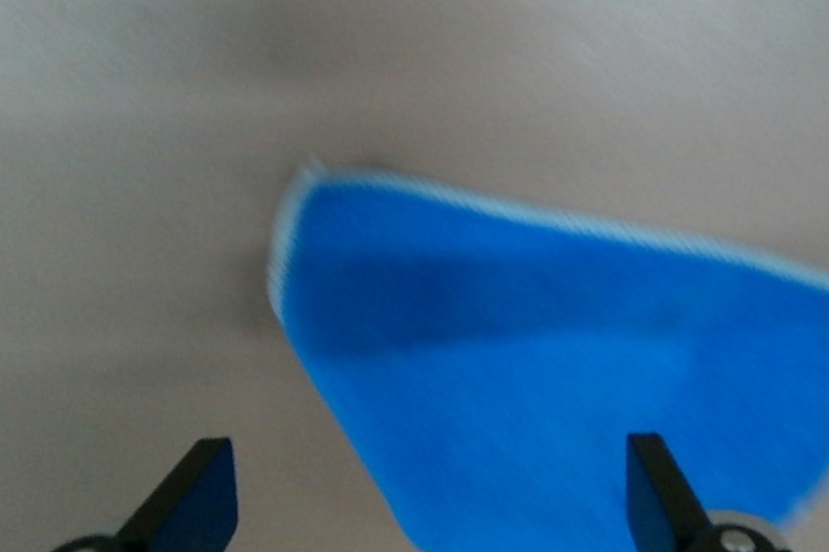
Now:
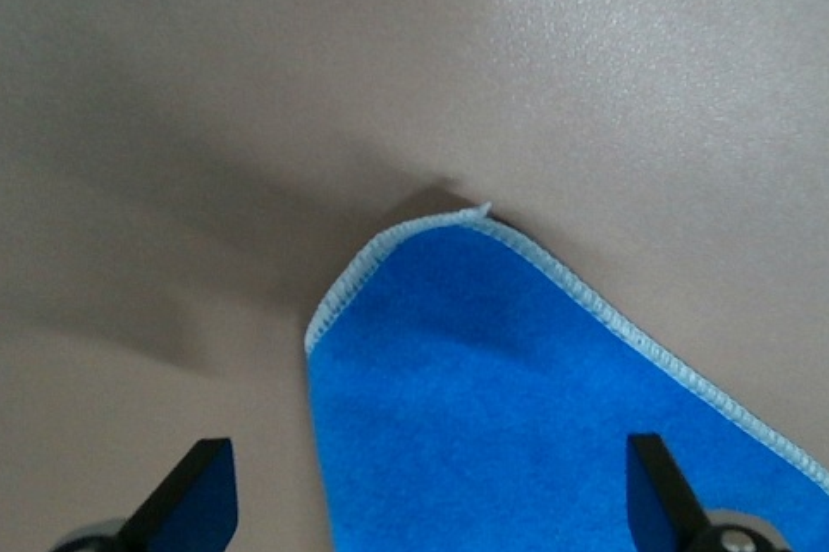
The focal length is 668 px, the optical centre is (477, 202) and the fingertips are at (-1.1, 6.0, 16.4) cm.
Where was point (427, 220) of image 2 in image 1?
[290, 194]
